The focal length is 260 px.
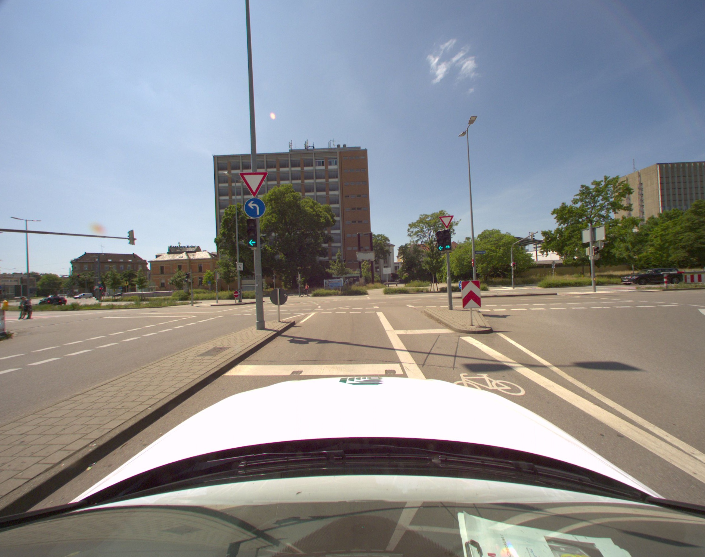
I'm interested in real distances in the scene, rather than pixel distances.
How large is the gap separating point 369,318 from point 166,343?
241 inches

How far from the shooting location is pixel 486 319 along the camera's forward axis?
879cm

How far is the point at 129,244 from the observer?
20660 mm

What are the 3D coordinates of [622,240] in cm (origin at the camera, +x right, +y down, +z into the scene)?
(3673, -505, 3662)

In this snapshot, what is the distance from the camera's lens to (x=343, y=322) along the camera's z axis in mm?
9152

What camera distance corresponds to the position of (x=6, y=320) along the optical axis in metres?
10.3

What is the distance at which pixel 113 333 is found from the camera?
9349 mm

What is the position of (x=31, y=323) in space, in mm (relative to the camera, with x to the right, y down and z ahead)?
(-19338, 2734, 15659)

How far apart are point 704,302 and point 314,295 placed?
32.3 m

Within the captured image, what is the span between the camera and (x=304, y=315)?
11.7m

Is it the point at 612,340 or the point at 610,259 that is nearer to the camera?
the point at 612,340

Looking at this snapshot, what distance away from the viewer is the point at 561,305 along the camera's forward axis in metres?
11.2

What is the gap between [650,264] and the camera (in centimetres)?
4769

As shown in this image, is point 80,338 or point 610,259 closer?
point 80,338

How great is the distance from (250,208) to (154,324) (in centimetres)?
767

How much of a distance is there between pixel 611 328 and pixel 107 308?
130ft

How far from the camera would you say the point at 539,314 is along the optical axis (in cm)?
923

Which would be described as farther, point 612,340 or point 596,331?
point 596,331

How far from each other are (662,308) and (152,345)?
16045mm

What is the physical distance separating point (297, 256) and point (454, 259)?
2636cm

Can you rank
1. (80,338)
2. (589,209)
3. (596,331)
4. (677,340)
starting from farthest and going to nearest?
(589,209), (80,338), (596,331), (677,340)

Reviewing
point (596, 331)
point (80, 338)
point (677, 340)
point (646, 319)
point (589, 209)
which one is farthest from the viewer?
point (589, 209)

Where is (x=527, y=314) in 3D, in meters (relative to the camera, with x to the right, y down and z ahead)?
(6.07, 1.32, 9.43)
